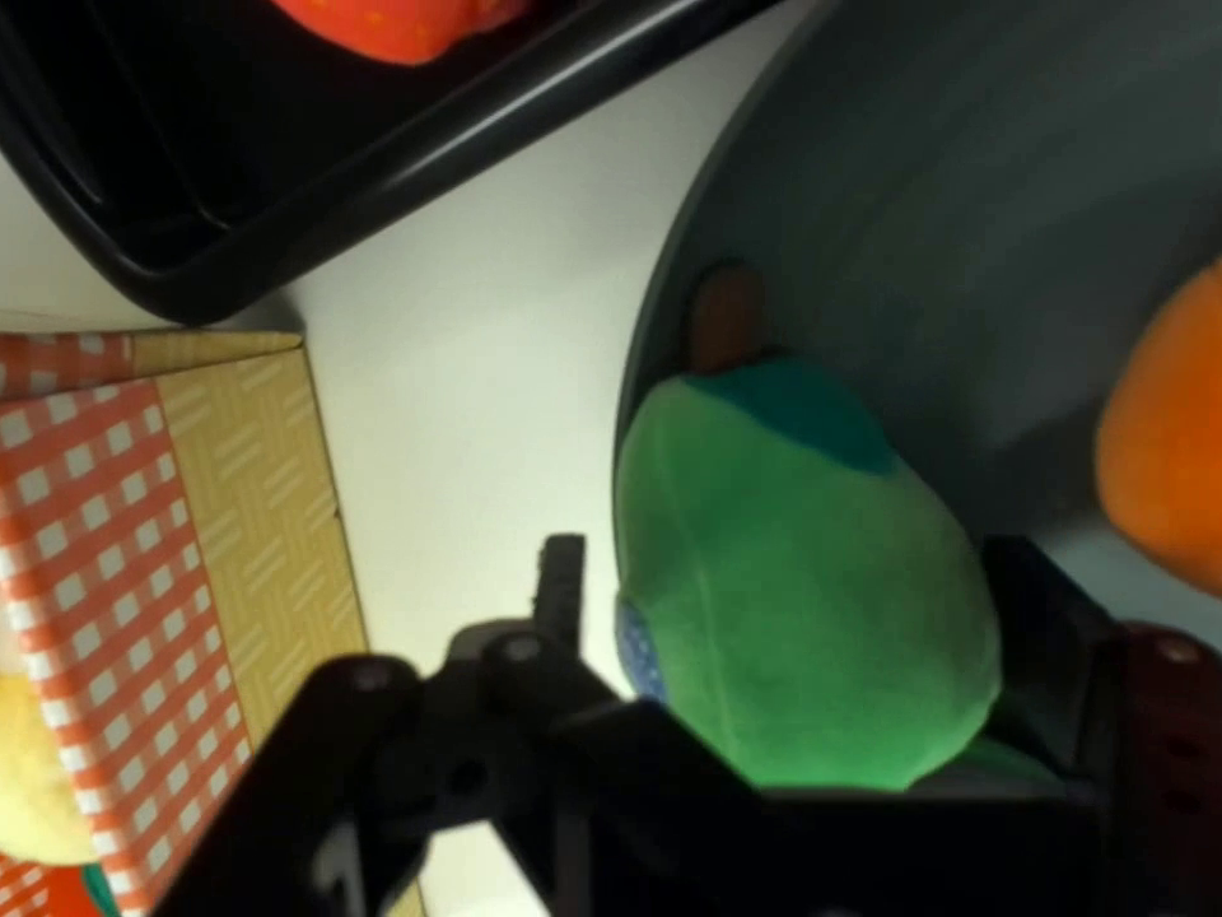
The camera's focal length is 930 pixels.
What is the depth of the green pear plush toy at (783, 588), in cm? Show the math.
Actual span ≈ 7.1 cm
Opposite edges: (638, 408), (932, 772)
Span in the image = √((932 - 638)² + (772 - 408)²) = 468 px
Depth = focal length · actual span / span in the image = 930 · 7.1 / 468 = 14.1 cm
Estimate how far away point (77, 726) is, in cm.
17.5
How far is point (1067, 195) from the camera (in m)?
0.140
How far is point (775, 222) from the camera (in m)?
0.143
